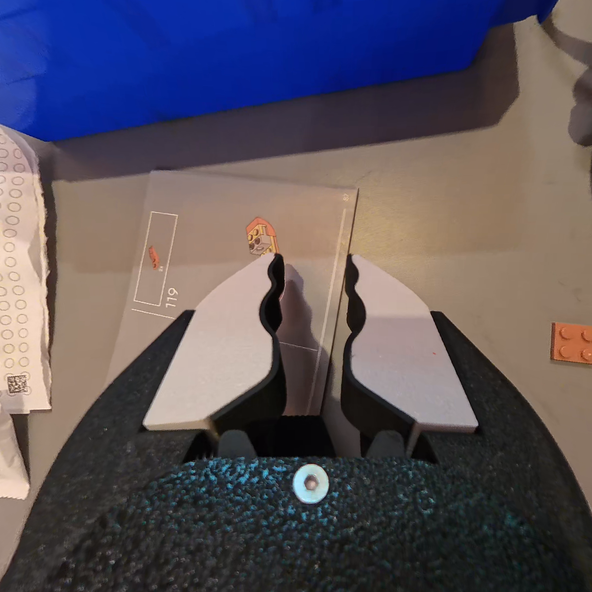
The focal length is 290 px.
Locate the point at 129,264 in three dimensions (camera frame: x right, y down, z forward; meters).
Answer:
(-0.100, -0.020, 0.186)

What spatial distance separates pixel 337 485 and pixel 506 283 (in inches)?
4.99

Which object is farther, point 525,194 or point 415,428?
point 525,194

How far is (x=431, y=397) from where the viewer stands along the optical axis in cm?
6.6

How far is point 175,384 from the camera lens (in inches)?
2.85

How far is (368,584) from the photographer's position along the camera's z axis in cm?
4.0

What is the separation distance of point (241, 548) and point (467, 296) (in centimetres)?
13.2

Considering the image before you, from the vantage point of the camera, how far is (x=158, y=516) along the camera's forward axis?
48 mm

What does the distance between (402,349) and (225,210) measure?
13.1 cm

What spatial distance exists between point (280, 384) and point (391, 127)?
0.141 metres

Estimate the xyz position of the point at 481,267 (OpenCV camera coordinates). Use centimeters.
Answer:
(8.9, -1.4, 13.3)

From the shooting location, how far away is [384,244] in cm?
14.6

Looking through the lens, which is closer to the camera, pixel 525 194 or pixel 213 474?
pixel 213 474

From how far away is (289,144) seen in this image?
16.1 centimetres

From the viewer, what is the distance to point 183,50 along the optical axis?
0.124 meters

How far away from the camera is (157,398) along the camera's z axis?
70mm

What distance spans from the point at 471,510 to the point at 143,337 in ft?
0.581

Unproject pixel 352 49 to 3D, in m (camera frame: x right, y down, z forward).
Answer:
(0.025, -0.109, 0.122)

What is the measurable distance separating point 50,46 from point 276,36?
3.60 inches

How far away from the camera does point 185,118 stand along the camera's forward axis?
17.9cm
